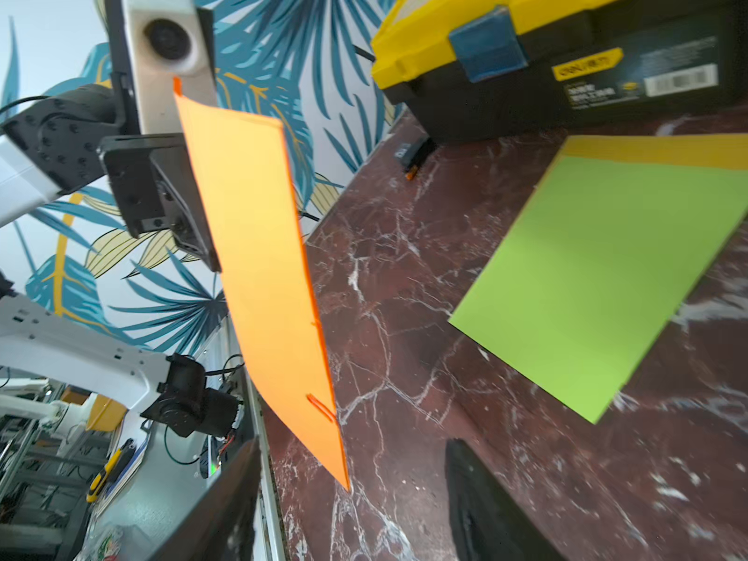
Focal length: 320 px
Measured at the fingertips, my distance to the lime green document is 27.5cm.
